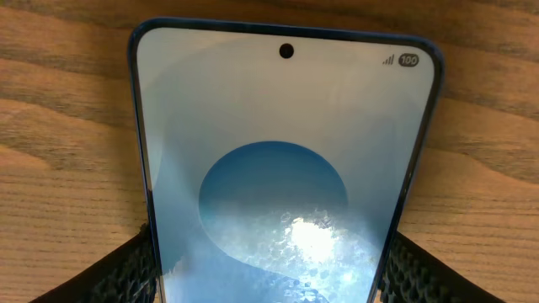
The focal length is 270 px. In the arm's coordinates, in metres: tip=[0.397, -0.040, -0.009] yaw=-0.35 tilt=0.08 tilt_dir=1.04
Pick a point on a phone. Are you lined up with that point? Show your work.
Phone: pixel (283, 108)
Where the gripper would land: (268, 248)
Offset right in the image ~ 0.003 m
Offset up in the image ~ 0.051 m
Image right, in the arm's axes = (cos(yaw), sin(yaw)) = (cos(-0.35), sin(-0.35)) = (0.939, -0.343)
Image up, in the arm's axes = (-sin(yaw), cos(yaw)) = (0.343, 0.939)
Move = offset right * image right + offset up * image up = 0.003 * (0.939, -0.343) + 0.051 * (0.343, 0.939) = (0.020, 0.047) m
Target = tip + move = (0.397, -0.040) + (0.020, 0.047) = (0.417, 0.007) m
Distance to move = sqrt(0.020**2 + 0.047**2) = 0.051 m
Lined up (within 0.02 m)? 0.051 >= 0.02, so no
